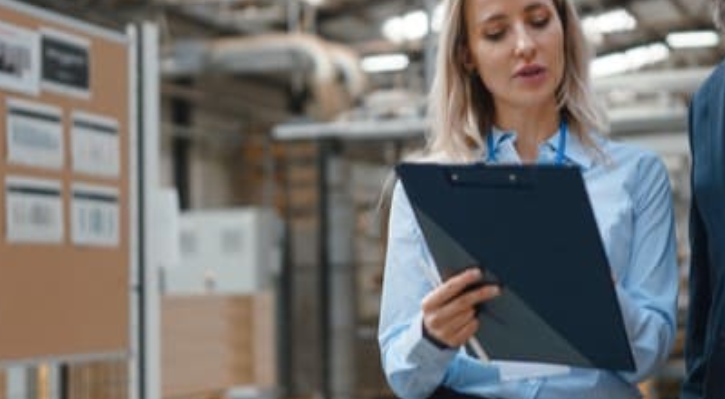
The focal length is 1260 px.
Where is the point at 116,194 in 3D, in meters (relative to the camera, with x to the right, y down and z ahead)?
(-1.10, -0.02, 5.77)

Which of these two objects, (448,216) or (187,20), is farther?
(187,20)

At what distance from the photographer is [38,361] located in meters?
5.15

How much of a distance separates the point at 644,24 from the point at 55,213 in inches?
684

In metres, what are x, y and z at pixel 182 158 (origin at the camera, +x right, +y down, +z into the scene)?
(-2.93, -0.67, 20.94)

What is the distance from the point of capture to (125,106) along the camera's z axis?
231 inches

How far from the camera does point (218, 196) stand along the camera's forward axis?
22.1 m

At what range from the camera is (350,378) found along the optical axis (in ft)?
48.5

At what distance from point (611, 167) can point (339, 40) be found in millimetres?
20495

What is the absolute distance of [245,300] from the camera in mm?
8056

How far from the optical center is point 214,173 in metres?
22.1

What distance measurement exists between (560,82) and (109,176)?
4.03 meters

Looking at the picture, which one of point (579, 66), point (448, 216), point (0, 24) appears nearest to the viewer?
point (448, 216)

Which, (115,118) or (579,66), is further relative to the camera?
(115,118)

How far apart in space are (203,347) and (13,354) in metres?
2.75

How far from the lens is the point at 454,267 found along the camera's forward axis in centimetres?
173

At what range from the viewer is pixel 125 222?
230 inches

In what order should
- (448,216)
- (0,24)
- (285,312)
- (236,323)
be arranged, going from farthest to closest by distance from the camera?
1. (285,312)
2. (236,323)
3. (0,24)
4. (448,216)

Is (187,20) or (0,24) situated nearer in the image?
(0,24)

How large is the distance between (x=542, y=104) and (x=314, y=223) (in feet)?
44.9

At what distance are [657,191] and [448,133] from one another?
0.34m

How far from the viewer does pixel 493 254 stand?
1674 mm

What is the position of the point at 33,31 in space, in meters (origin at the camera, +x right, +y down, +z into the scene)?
(-1.33, -0.68, 5.23)
